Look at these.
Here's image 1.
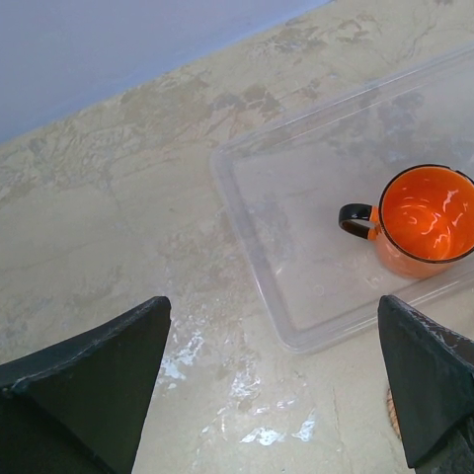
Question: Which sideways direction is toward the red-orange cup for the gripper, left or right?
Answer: right

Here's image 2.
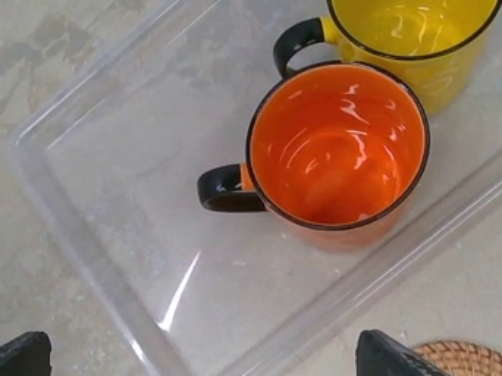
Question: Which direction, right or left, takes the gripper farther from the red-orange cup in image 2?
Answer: left

